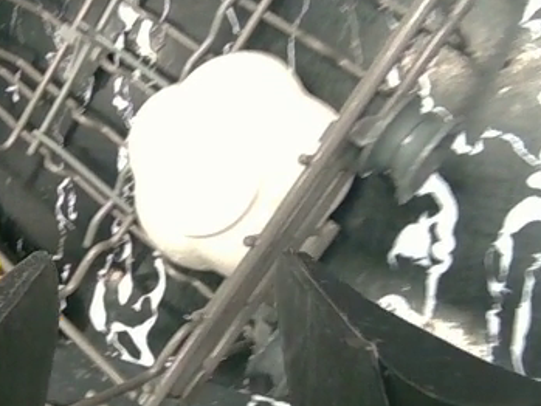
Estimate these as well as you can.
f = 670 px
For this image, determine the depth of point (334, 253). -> 29.3cm
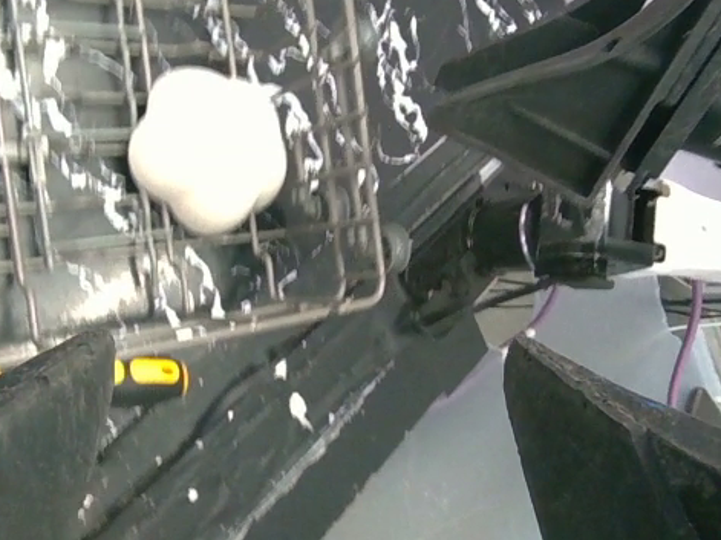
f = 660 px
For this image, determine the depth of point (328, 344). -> 46.9cm
